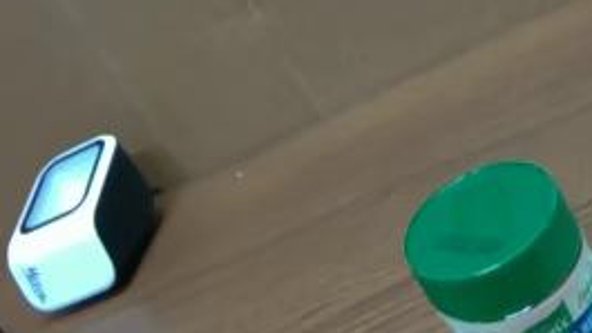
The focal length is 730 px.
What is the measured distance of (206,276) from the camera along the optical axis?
551mm

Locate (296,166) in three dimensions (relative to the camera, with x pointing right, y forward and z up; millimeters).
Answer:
(2, 614, 1)

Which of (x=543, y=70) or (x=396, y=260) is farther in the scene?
(x=543, y=70)

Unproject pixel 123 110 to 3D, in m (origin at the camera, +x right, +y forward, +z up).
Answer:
(-0.159, 0.706, 0.054)

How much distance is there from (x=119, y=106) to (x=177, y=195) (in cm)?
10.0

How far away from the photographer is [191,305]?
0.53m

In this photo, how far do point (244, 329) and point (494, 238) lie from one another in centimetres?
24.0

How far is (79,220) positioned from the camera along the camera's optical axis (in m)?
0.60

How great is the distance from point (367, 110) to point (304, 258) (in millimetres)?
182

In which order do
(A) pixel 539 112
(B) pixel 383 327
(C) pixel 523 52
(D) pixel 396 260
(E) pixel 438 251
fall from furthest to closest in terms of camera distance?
(C) pixel 523 52, (A) pixel 539 112, (D) pixel 396 260, (B) pixel 383 327, (E) pixel 438 251

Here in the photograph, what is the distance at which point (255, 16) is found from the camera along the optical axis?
0.63 meters

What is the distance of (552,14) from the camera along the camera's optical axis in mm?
579

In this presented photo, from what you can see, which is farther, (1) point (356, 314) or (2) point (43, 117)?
(2) point (43, 117)

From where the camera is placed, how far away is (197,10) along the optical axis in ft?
2.09

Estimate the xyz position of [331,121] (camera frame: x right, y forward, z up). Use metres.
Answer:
(0.034, 0.654, 0.041)

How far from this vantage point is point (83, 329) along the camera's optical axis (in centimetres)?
59.3

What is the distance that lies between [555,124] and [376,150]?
15.0cm

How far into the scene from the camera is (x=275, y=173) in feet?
2.06

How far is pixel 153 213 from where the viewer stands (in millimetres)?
679

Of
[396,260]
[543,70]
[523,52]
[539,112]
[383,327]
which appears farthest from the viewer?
[523,52]

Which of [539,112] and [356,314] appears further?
[539,112]

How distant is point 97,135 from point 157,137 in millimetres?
60
